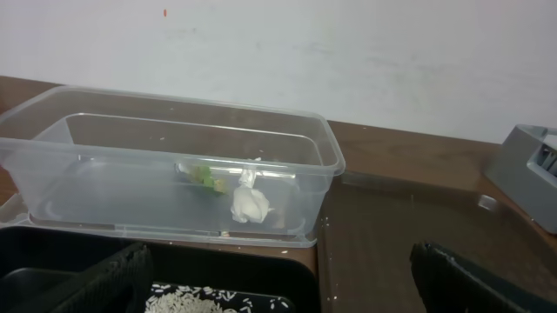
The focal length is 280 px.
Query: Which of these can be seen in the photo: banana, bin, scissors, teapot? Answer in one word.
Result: Bin
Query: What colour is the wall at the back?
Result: White
Query: What's the depth to the spot at 449,253 (inches)?
Result: 3.1
Query: Does the spot at 531,92 appear closer to the camera than the white scrap at pixel 251,204 in this picture? Answer yes or no.
Result: No.
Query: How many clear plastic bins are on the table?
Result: Just one
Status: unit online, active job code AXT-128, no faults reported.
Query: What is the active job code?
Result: AXT-128
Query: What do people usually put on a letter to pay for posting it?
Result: A postage stamp
